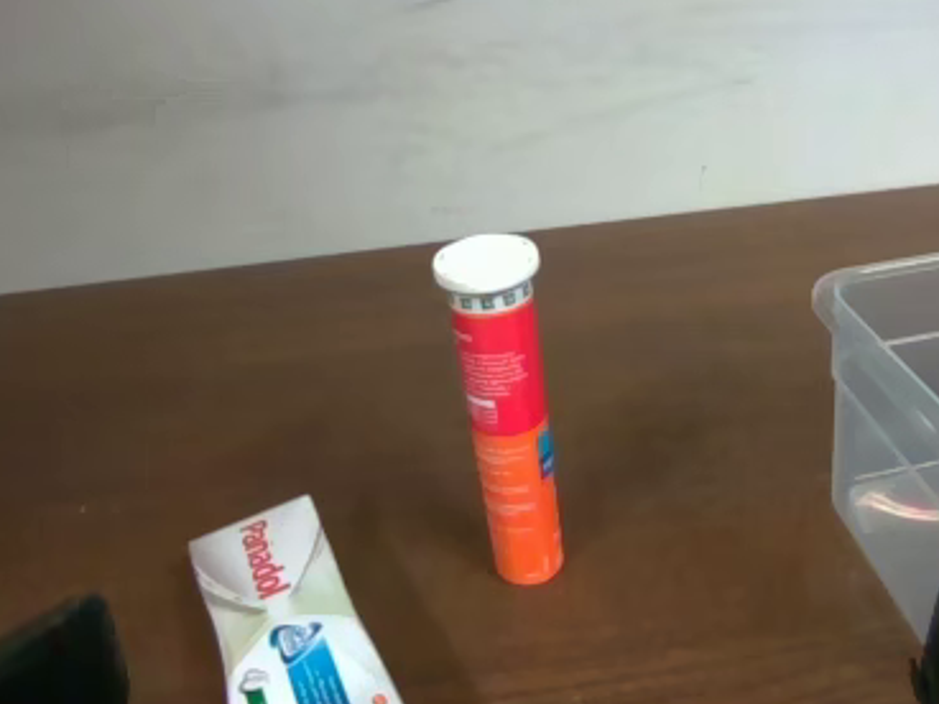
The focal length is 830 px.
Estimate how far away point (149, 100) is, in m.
0.581
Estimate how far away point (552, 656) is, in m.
0.297
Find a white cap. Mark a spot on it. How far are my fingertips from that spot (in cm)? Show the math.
Where the fingertips would meet: at (522, 635), depth ≈ 9.5 cm
White cap: at (486, 264), depth ≈ 26.7 cm
Forward = object depth − fingertip depth = 26.7 − 9.5 = 17.2 cm
Right of the fingertips ≈ -1.4 cm
Down from the fingertips ≈ -5.9 cm
Total distance = √(forward² + right² + down²) = √(17.2² + (-1.4)² + (-5.9)²) = 18.2 cm
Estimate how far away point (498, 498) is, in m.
0.307
